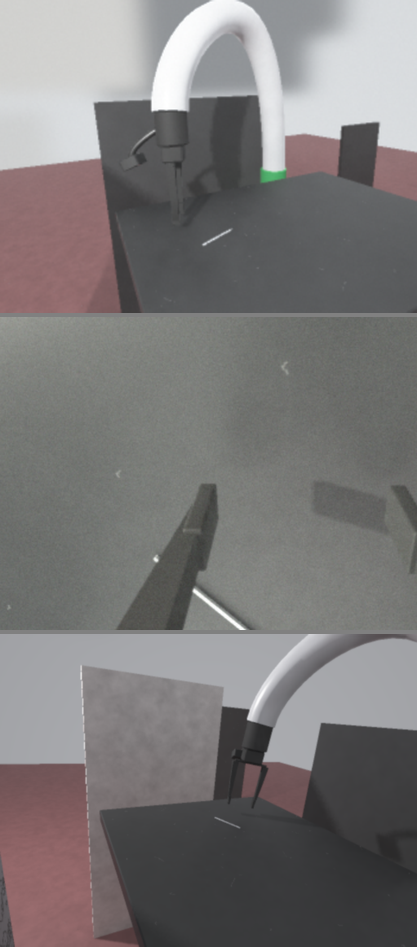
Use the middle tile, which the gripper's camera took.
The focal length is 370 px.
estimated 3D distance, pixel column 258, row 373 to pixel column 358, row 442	2.0 inches.
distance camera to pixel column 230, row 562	7.8 inches.
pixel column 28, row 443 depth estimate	7.6 inches.
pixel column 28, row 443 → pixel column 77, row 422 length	1.2 inches.
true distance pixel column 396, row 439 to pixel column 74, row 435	5.6 inches.
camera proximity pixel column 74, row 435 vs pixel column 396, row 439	Pixel column 396, row 439.
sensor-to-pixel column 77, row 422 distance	7.1 inches.
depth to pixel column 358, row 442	5.7 inches.
